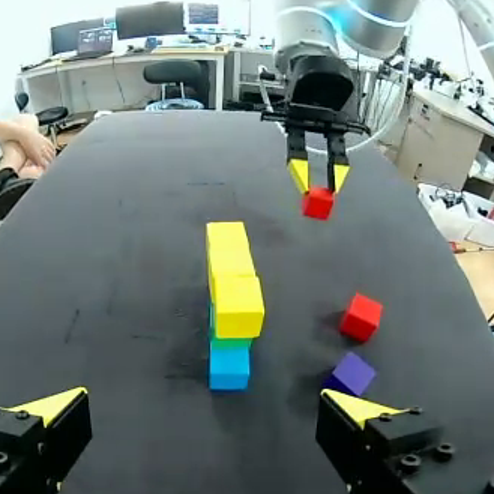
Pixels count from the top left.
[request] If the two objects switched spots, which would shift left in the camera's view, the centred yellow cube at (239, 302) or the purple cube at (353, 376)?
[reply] the purple cube
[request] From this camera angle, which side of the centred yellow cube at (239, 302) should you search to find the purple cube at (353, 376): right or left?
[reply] right
